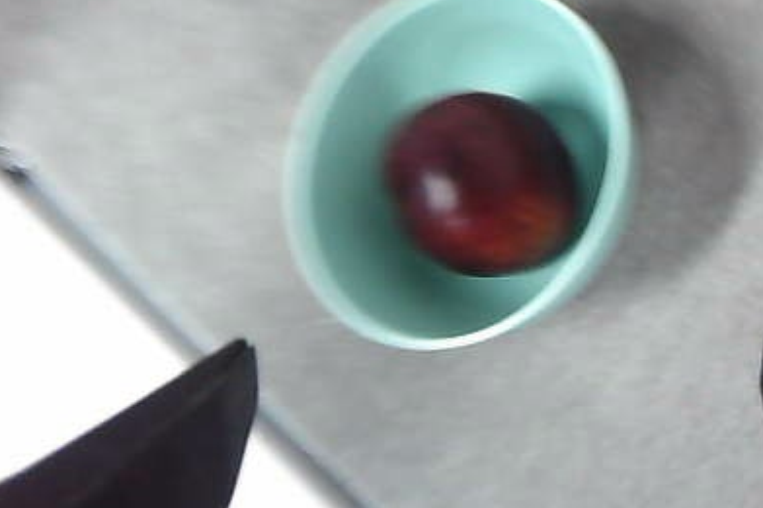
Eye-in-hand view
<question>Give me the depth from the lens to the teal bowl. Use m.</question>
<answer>Approximately 0.296 m.</answer>
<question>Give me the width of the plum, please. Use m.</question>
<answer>Approximately 0.058 m.</answer>
